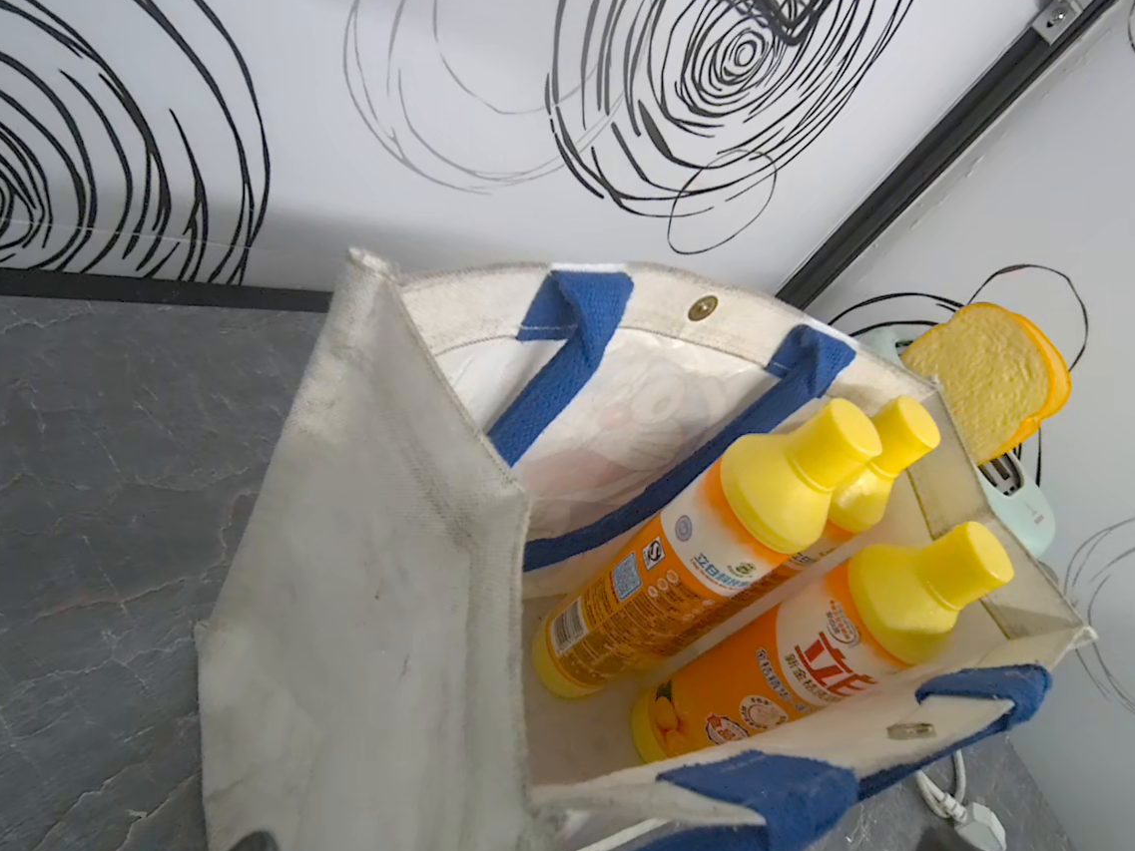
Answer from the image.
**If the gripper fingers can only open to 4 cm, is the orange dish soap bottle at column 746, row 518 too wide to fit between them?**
Yes

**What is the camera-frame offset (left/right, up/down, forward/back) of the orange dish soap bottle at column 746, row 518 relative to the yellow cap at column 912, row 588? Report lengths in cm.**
Left: 7.4 cm / up: 2.9 cm / back: 0.5 cm

